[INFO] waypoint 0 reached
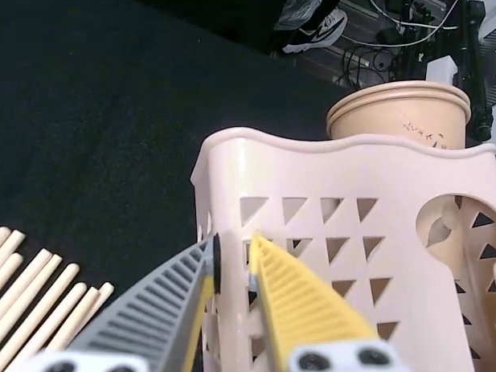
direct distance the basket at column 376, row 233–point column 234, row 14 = 0.489 m
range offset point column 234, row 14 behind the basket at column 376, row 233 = 0.404 m
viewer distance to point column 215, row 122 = 0.222 m
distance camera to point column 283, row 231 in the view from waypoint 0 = 0.123 m
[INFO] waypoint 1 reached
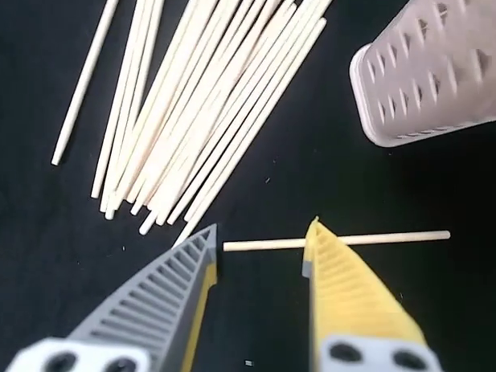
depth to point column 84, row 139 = 0.260 m
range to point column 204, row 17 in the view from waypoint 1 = 0.256 m
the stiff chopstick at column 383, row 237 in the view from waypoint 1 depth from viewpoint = 0.261 m
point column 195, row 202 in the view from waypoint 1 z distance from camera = 0.260 m
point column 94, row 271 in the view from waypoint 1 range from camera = 0.264 m
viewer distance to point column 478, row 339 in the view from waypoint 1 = 0.267 m
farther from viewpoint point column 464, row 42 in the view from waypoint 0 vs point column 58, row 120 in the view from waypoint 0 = point column 464, row 42 in the view from waypoint 0
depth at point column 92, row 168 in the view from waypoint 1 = 0.261 m
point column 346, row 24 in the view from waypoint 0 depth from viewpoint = 1.387 m
